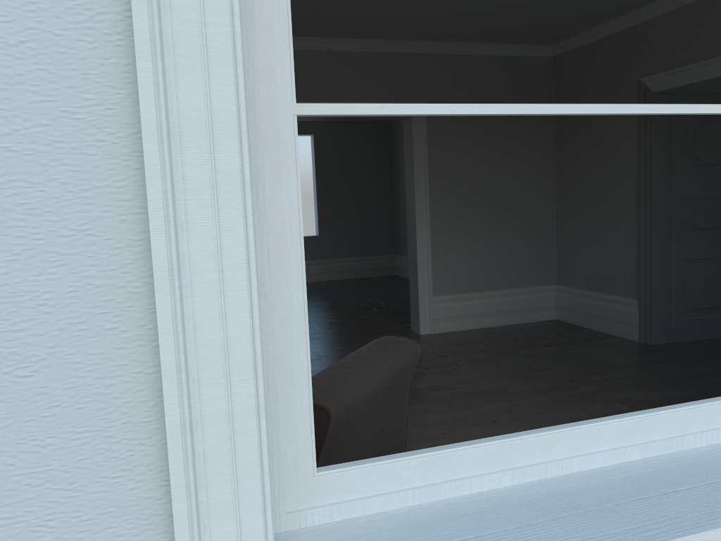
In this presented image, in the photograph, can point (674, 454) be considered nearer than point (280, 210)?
No

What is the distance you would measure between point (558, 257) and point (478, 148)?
1419 millimetres

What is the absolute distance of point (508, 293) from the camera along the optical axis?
20.6ft

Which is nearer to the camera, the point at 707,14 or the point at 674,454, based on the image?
the point at 674,454

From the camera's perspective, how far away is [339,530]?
40.2 inches

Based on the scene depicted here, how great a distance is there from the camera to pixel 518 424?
140 inches

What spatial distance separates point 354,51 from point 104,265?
17.1ft

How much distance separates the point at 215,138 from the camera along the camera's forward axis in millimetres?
803

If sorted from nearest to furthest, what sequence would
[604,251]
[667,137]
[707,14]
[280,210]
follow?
[280,210] → [707,14] → [667,137] → [604,251]

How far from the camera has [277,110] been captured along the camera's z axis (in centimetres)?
97

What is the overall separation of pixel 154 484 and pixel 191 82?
1.72 feet

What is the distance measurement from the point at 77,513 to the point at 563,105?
1003mm

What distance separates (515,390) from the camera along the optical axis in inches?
165

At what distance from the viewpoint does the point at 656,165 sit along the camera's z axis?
16.6ft

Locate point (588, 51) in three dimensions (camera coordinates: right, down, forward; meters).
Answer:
(2.09, -1.97, 5.72)

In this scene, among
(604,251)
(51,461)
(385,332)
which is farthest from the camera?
(385,332)

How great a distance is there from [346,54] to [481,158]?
1635 mm

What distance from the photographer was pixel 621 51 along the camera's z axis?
5.33 meters

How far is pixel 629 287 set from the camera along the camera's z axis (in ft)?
17.9

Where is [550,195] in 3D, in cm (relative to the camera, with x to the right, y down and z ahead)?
(194, -72, 636)

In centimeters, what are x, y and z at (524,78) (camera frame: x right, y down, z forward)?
(161, -185, 615)

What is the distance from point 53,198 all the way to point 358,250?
9.93 m

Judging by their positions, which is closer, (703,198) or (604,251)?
(703,198)
